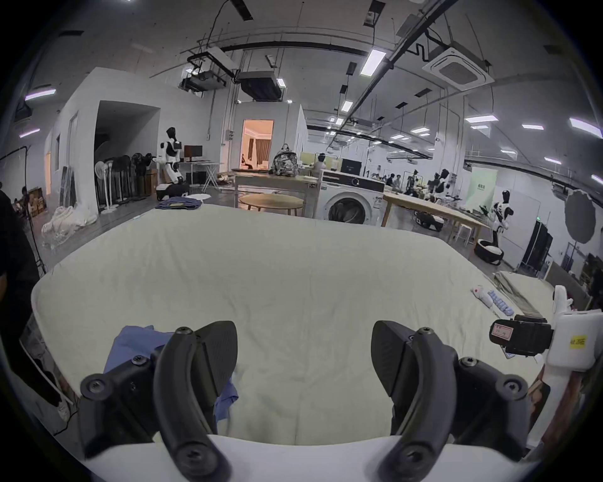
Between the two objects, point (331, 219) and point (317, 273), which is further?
point (331, 219)

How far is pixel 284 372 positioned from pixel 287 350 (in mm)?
47

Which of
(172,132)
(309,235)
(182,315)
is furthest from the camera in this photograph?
(172,132)

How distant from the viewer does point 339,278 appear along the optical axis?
1.798ft

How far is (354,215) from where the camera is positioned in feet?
5.419

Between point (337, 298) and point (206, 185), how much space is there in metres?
4.711

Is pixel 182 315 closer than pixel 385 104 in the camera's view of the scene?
Yes

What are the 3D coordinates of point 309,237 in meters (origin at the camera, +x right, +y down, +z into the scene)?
(0.036, -0.021, 0.818)

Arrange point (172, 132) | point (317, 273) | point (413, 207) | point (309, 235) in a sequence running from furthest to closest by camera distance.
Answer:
point (172, 132)
point (413, 207)
point (309, 235)
point (317, 273)

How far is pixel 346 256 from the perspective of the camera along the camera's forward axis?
2.257ft

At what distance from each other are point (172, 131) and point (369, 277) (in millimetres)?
4220

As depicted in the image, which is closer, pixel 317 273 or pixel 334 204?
pixel 317 273

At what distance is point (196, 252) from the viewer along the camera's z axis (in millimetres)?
553

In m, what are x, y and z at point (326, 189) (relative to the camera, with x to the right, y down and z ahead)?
(0.213, -0.459, 1.520)

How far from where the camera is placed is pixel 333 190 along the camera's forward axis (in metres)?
1.516

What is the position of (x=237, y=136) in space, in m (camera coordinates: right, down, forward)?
(-2.353, -3.860, 5.565)

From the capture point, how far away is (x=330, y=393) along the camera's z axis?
0.231m

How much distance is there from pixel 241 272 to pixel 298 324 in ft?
0.779

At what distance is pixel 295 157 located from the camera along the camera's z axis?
166.4cm

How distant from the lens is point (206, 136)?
16.084 feet

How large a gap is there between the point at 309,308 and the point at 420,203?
5.849 feet

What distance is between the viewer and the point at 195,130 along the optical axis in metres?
4.448

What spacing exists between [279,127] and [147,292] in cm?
661.7
